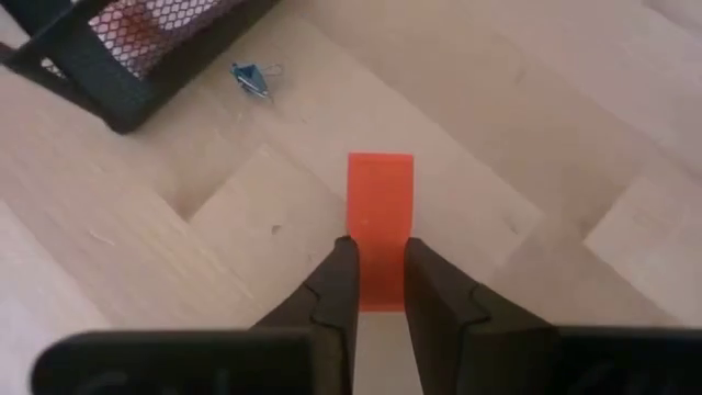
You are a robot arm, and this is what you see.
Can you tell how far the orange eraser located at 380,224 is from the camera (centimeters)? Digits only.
10.4
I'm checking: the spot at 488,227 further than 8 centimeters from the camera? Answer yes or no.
yes
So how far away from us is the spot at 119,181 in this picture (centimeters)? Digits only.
15.3
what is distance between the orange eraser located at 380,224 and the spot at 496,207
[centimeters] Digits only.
5.4
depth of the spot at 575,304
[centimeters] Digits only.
12.3
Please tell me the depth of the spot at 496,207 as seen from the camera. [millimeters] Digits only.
133
